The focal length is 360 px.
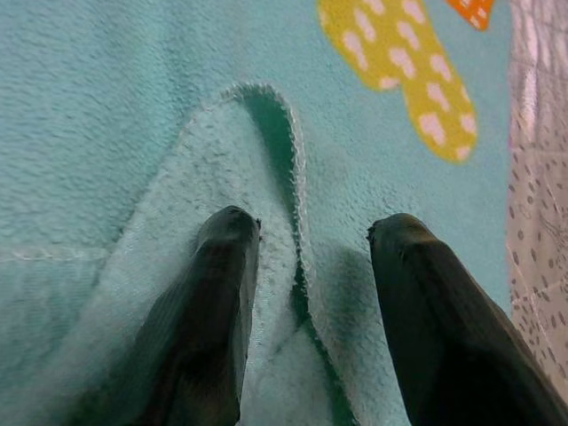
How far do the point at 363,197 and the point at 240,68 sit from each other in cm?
6.0

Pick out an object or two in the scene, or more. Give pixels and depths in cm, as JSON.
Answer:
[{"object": "yellow dotted heart", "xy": [403, 66], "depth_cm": 18.7}, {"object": "fleece", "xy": [265, 178], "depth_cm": 11.1}]

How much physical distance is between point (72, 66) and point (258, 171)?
0.182ft

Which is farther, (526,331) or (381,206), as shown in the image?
(526,331)

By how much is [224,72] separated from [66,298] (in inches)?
3.01

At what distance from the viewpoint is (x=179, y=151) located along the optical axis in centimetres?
9.8

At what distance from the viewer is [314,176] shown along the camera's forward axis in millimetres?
114

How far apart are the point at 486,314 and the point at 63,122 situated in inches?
3.88

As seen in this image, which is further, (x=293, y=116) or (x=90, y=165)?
(x=293, y=116)

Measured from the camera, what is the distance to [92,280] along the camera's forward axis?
0.082m

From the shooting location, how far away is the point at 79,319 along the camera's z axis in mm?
80

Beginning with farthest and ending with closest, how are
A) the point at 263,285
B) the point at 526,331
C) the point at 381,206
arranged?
the point at 526,331 > the point at 381,206 > the point at 263,285

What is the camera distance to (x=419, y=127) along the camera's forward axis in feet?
0.575

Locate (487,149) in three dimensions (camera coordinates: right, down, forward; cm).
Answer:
(11.9, -3.6, 21.0)

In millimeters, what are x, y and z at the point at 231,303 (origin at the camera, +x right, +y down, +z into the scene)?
(-9, 16, 64)

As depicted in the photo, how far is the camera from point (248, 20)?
5.10 inches

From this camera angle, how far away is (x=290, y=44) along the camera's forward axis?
0.139 meters

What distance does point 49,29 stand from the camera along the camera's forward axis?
93 mm
